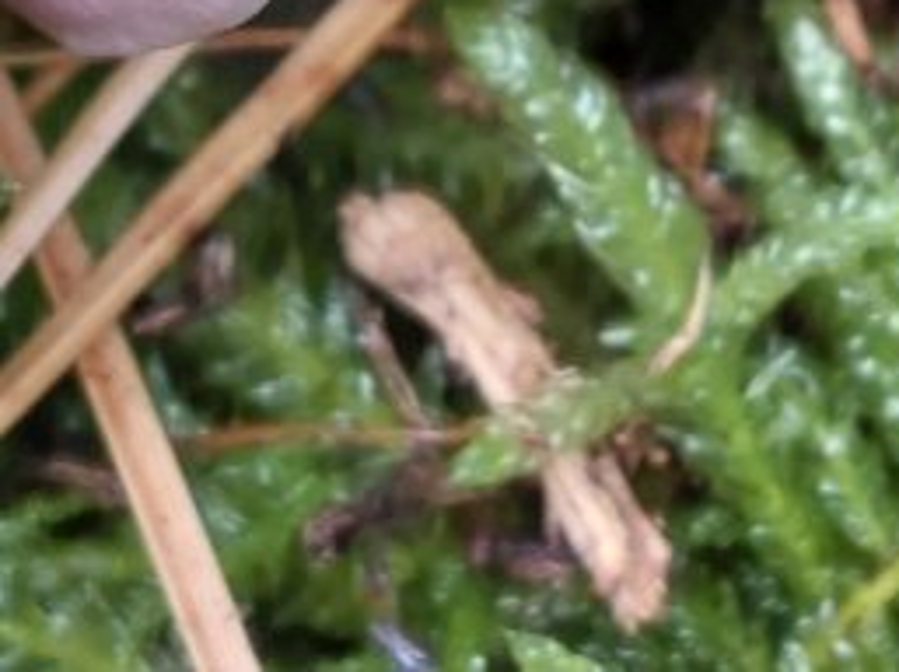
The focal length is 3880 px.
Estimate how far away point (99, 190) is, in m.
0.14
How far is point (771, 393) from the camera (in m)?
0.13
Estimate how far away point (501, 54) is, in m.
0.14
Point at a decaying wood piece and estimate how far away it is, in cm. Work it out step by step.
Location: (508, 379)
Opposite edges: (383, 197), (662, 607)
Apparent span = sqrt((662 - 383)^2 + (607 - 197)^2) = 496 px
Real span ≈ 1.7 cm
Depth = focal length * real span / apparent span = 3880 * 1.7 / 496 = 13.3 cm
